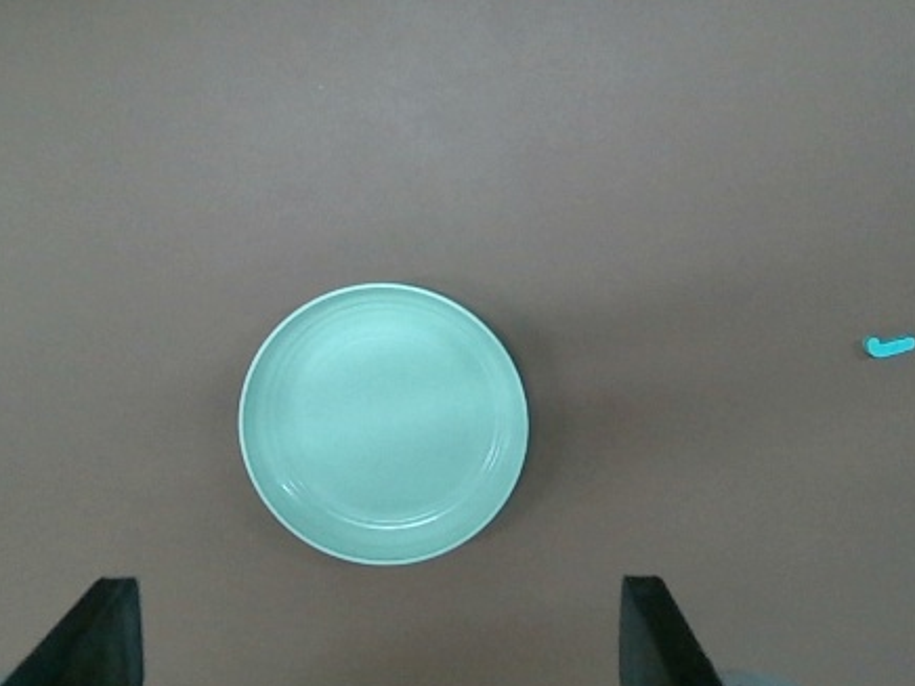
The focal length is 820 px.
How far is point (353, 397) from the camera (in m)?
0.57
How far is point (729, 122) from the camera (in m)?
0.55
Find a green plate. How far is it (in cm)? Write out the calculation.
Position in the image: (382, 399)
Edges: (240, 423), (527, 423)
Size in the image = 527 − 240 = 287 px
Physical size ≈ 19.8 cm
Distance = focal length × physical size / size in the image = 820 × 19.8 / 287 = 56.6 cm
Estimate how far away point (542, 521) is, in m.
0.58
